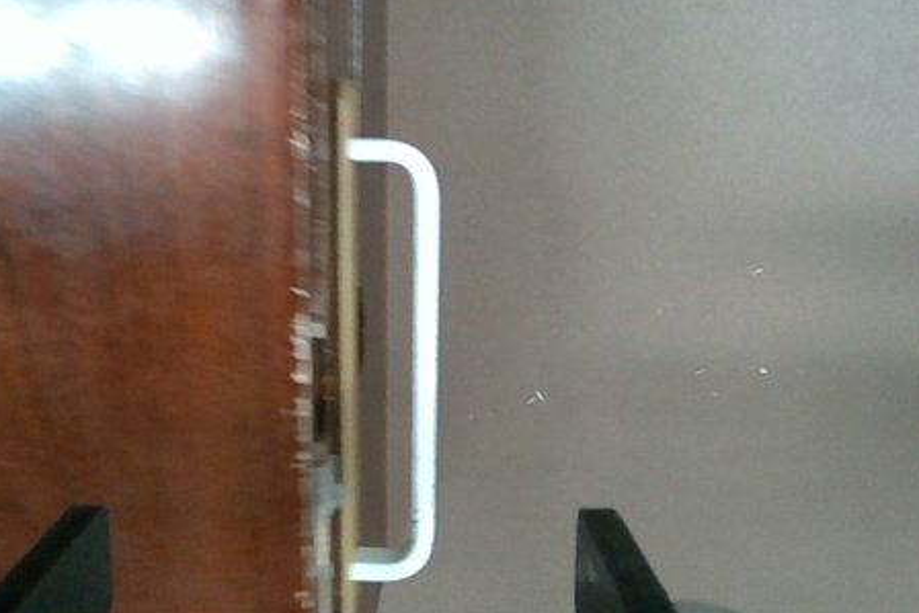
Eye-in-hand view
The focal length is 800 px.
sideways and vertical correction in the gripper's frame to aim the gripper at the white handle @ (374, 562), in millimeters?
right: 3; down: 74

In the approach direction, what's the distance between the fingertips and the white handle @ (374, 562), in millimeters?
142

